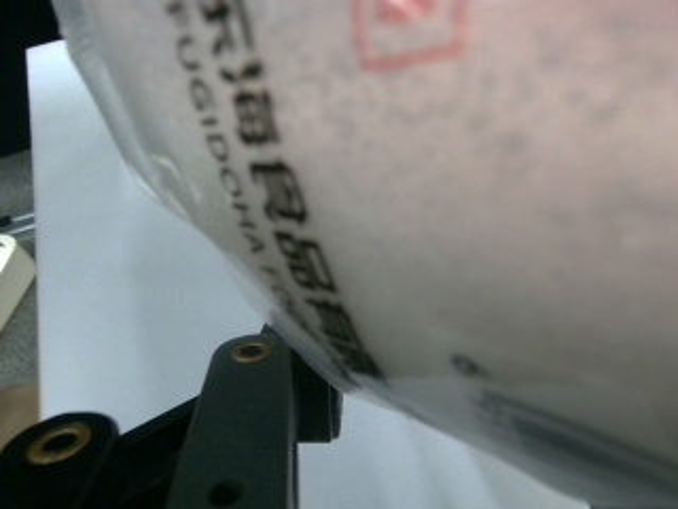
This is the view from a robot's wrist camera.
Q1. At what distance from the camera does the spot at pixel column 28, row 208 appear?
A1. Estimated at 114.2cm.

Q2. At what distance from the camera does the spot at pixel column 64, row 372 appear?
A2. Estimated at 17.8cm.

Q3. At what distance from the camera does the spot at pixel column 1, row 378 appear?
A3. Estimated at 91.0cm.

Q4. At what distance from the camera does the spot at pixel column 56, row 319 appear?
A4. Estimated at 19.3cm.

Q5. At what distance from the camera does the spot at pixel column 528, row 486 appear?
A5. Estimated at 13.5cm.

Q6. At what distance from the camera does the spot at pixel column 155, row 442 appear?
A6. Estimated at 7.6cm.

